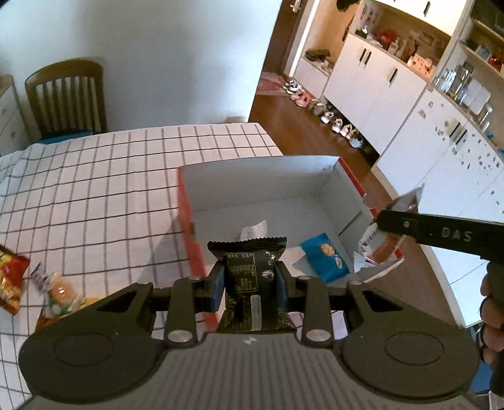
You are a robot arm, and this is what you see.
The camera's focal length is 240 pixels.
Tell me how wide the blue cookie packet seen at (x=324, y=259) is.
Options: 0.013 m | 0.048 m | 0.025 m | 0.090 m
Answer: 0.048 m
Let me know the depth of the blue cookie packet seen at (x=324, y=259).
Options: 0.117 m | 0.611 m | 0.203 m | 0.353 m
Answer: 0.353 m
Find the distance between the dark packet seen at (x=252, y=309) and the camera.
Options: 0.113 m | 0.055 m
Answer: 0.113 m
